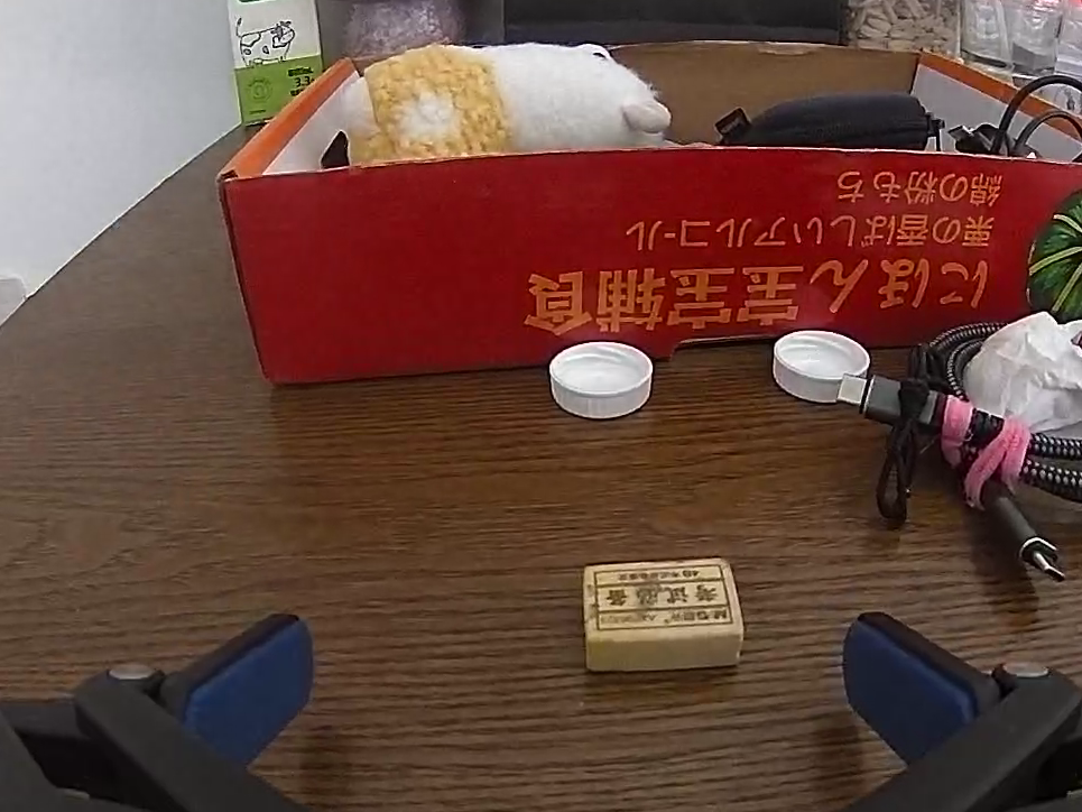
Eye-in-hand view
Which has the larger depth value, the red cardboard box or the milk carton at (271, 5)? Format: JSON

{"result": "milk carton"}

Guess how far the plush toy is from the lens. (Unit: centimeters) Format: JSON

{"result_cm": 27.2}

What gripper opening do I need for the small tan block, in centimeters? Format: JSON

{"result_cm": 3.1}

The small tan block is how far from the camera, in centimeters? Format: JSON

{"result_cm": 16.4}

